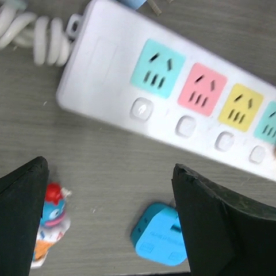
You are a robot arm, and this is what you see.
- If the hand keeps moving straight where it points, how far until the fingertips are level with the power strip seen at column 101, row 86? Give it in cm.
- 5.9 centimetres.
